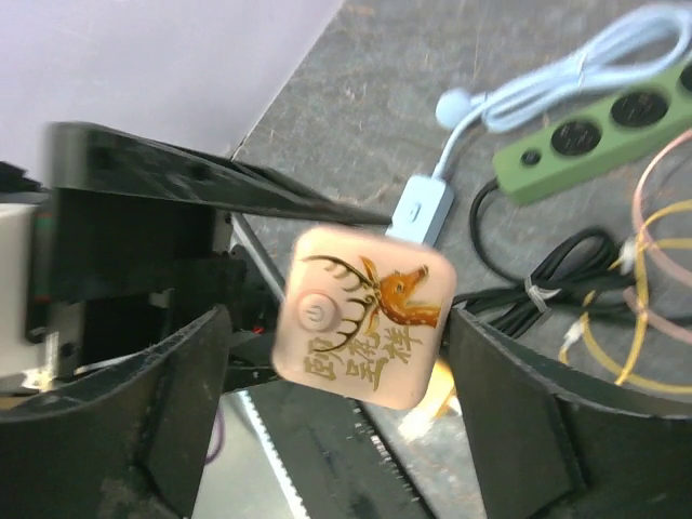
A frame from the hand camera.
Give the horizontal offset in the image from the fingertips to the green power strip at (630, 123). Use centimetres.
Right: 21.8 centimetres.
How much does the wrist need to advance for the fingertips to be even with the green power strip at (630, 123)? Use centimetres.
19.8 centimetres.
